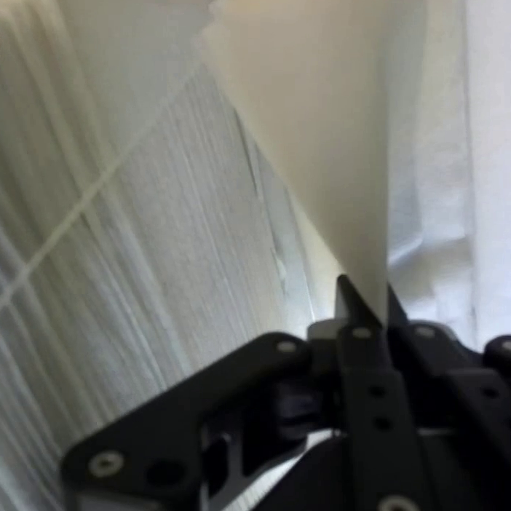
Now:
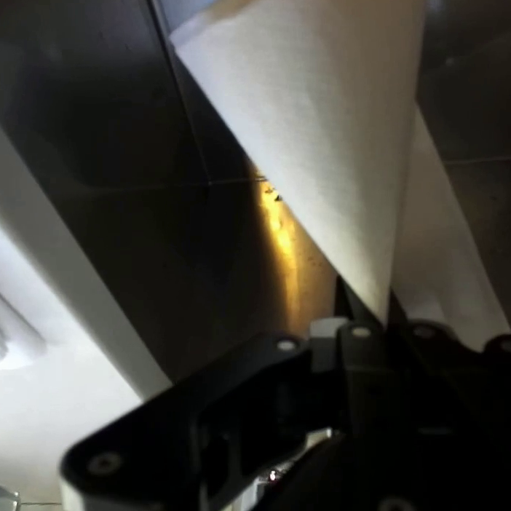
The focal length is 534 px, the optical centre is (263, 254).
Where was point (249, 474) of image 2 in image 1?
on the gripper
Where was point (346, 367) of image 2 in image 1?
on the gripper
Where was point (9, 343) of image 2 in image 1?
hidden
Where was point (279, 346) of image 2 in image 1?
on the gripper
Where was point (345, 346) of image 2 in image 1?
on the gripper
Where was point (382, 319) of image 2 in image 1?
on the gripper
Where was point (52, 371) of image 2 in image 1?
hidden
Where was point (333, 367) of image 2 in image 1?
on the gripper
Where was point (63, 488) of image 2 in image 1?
on the gripper
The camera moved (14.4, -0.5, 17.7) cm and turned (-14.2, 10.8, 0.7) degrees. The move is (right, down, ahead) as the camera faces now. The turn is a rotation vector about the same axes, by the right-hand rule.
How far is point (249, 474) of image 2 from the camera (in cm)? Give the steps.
Same point in image 1: it moves with the camera, so can't triangulate
Depth: about 11.2 cm
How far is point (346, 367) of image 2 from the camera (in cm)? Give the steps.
Same point in image 1: it moves with the camera, so can't triangulate
Depth: about 10.8 cm
